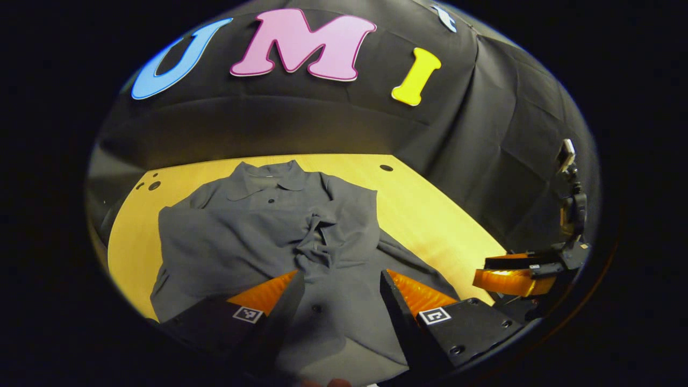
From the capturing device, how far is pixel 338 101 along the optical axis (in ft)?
1.518

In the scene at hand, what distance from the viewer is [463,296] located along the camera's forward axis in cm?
22.1

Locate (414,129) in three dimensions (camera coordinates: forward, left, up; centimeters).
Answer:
(66.8, -32.0, 35.2)

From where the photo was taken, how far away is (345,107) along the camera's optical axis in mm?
492

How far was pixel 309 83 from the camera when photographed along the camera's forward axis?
1.245 ft

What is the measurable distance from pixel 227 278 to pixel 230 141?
46.1 cm

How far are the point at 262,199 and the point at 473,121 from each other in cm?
84.3

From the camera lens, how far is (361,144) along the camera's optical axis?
655mm

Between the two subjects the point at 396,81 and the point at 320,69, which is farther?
the point at 396,81

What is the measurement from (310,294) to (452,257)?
0.329 m

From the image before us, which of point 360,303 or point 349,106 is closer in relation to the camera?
point 360,303

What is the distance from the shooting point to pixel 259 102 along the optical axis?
36.9 cm

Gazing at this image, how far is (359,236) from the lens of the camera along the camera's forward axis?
308mm

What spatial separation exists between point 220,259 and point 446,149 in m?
0.868

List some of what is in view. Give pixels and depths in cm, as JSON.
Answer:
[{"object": "wooden table", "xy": [430, 215], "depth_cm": 47.6}]

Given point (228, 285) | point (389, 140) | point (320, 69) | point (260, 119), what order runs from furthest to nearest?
point (389, 140)
point (260, 119)
point (320, 69)
point (228, 285)

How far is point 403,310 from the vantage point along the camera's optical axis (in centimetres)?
7.3

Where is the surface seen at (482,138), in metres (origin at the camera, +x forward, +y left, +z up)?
(0.510, -0.592, 0.287)
